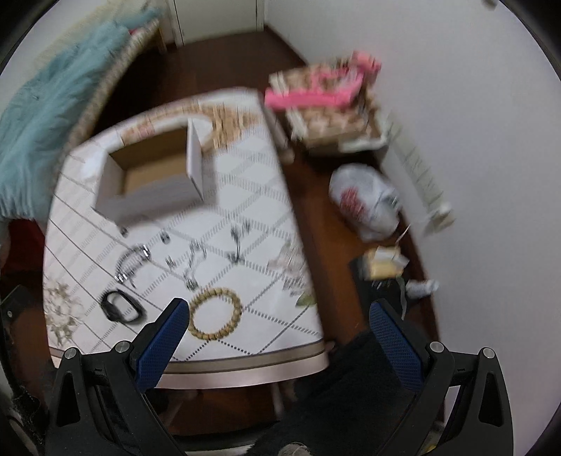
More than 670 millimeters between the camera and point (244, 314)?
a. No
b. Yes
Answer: a. No
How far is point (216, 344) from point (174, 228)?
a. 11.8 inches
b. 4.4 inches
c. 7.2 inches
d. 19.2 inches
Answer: c. 7.2 inches
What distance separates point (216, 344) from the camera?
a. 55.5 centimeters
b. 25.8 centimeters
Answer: b. 25.8 centimeters
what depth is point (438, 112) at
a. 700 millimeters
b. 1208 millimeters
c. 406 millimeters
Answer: c. 406 millimeters
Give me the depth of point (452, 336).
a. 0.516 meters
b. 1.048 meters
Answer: a. 0.516 meters
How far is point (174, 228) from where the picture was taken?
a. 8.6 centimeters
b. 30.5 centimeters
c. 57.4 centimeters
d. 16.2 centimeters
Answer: b. 30.5 centimeters
